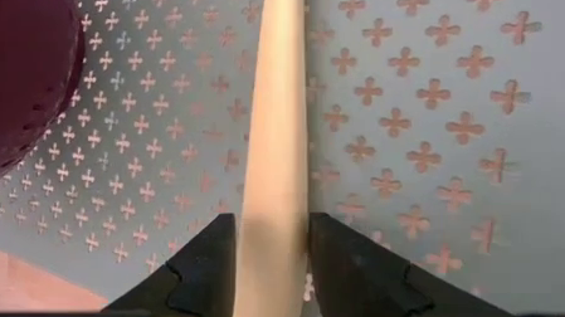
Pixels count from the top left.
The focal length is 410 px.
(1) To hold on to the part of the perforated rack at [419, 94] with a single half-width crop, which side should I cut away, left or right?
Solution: left
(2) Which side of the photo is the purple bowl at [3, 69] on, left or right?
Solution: left
